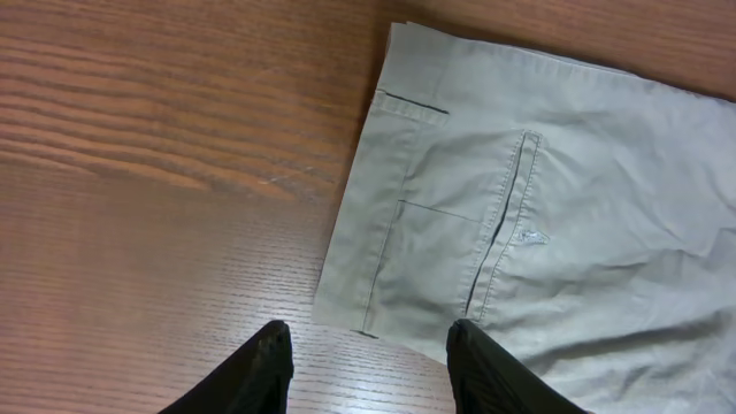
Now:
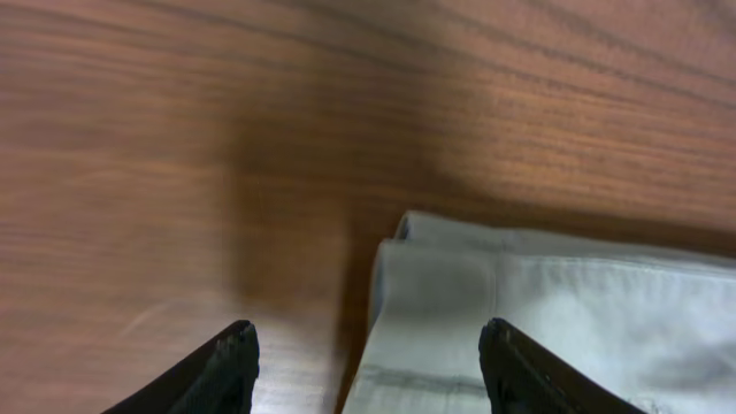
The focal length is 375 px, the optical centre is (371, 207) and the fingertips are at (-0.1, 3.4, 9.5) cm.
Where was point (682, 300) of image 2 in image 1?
[559, 80]
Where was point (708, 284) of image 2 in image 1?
[576, 69]
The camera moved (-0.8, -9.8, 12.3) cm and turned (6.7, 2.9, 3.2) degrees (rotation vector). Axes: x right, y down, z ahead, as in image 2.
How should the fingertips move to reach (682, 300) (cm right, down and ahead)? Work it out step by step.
Same point in image 1: (559, 80)
Lens distortion: small
Without the rotation = (559, 80) rotated by (-6.7, -2.9, -3.2) degrees = (524, 120)
Parallax in y = 120 - 300 = -180 px
Pixels from centre = 120 - 207 = -87 px
Depth = (focal length · move down - pixels from centre · move ahead) / parallax = (375 · (-9.8) - (-87) · 12.3) / (-180) = (-3675 - (-1070.1)) / (-180) = -2604.9 / (-180) = 14.5 cm
Right of the camera ≈ 12.2 cm
Down from the camera ≈ 3.7 cm
From the fingertips = (right, down, depth) - fingertips = (12.2, 3.7, 14.5) - (-0.1, 3.4, 9.5) = (12.3, 0.3, 5.0) cm
Between the fingers? no
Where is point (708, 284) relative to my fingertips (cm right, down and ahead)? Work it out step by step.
Same point in image 1: (576, 69)
Lens distortion: small
Without the rotation = (576, 69) rotated by (-6.7, -2.9, -3.2) degrees = (539, 110)
Parallax in y = 110 - 284 = -174 px
Pixels from centre = 110 - 207 = -97 px
Depth = (focal length · move down - pixels from centre · move ahead) / parallax = (375 · (-9.8) - (-97) · 12.3) / (-174) = (-3675 - (-1193.1)) / (-174) = -2481.9 / (-174) = 14.3 cm
Right of the camera ≈ 13.1 cm
Down from the camera ≈ 3.0 cm
From the fingertips = (right, down, depth) - fingertips = (13.1, 3.0, 14.3) - (-0.1, 3.4, 9.5) = (13.2, -0.4, 4.8) cm
Between the fingers? no
